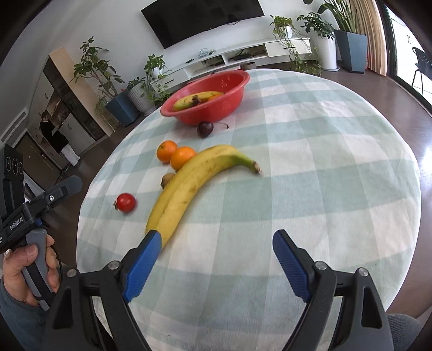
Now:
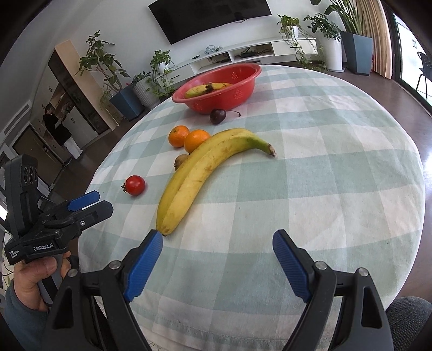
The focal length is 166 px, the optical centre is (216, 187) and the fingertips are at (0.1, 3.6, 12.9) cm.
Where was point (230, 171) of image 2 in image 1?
[215, 191]
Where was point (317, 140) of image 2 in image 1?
[306, 154]
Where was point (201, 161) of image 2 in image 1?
[185, 182]
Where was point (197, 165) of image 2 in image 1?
[181, 187]
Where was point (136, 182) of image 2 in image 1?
[127, 199]
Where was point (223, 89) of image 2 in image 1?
[209, 101]
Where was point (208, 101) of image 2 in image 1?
[195, 114]
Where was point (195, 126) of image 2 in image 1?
[183, 139]
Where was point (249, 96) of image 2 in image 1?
[237, 106]
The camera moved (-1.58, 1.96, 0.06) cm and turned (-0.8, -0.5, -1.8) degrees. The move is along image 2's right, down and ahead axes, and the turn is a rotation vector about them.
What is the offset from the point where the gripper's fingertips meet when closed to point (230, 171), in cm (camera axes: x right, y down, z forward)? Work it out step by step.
In image 1: (215, 191)
Lens distortion: small
With the camera's turn undone = (215, 191) rotated by (0.8, 0.5, 1.8) degrees = (216, 189)
Shift in y = 189 − 171 = 18 px
Pixels from centre = 189 − 187 = 2 px
Depth = (focal length × move down − pixels from centre × move ahead) / shift = (166 × 1.96 − 2 × 0.06) / 18 = (325.36 − 0.12) / 18 = 325.24 / 18 = 18.1 cm
Right of the camera = (x − centre x) × depth / focal length = (230 − 216) × 18.1 / 166 = 1.5 cm
Down from the camera = (y − centre y) × depth / focal length = (171 − 187) × 18.1 / 166 = -1.7 cm
Offset = (right, down, depth) − fingertips = (1.5, -1.7, 18.1) − (0.1, 3.6, 12.9) = (1.4, -5.3, 5.2) cm
Between the fingers? no
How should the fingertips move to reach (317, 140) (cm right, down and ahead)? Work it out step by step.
In image 1: (306, 154)
Lens distortion: too large to triangulate
Depth ≈ 17.0 cm
Right of the camera ≈ 12.4 cm
Down from the camera ≈ -5.8 cm
Offset = (right, down, depth) − fingertips = (12.4, -5.8, 17.0) − (0.1, 3.6, 12.9) = (12.3, -9.4, 4.1) cm
Between the fingers? no
